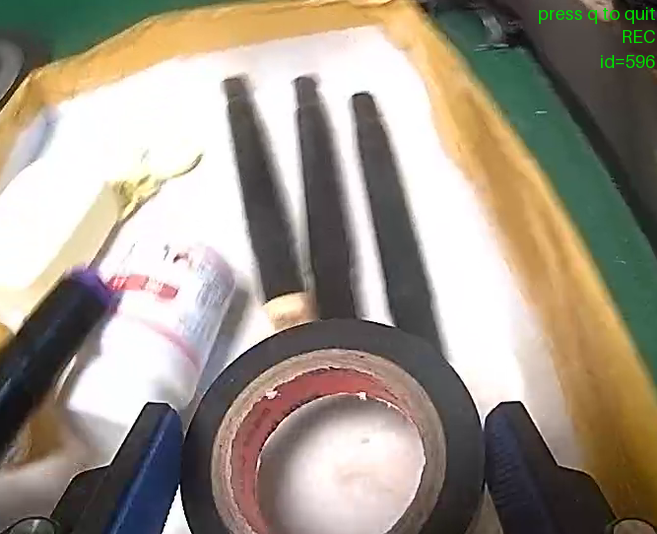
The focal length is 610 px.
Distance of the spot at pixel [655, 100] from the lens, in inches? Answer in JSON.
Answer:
{"estimate_in": 10.8}
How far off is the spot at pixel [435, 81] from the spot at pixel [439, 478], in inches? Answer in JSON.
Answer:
{"estimate_in": 6.4}
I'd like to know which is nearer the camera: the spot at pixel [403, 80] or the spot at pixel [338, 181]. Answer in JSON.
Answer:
{"estimate": "spot at pixel [338, 181]"}
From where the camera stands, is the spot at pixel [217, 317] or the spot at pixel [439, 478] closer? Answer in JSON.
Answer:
{"estimate": "spot at pixel [439, 478]"}
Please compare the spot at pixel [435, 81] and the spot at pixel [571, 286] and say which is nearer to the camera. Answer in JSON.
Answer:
{"estimate": "spot at pixel [571, 286]"}
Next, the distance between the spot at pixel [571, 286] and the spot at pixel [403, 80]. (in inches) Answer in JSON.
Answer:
{"estimate_in": 6.1}
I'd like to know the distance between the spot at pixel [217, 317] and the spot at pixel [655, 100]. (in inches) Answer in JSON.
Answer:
{"estimate_in": 9.8}
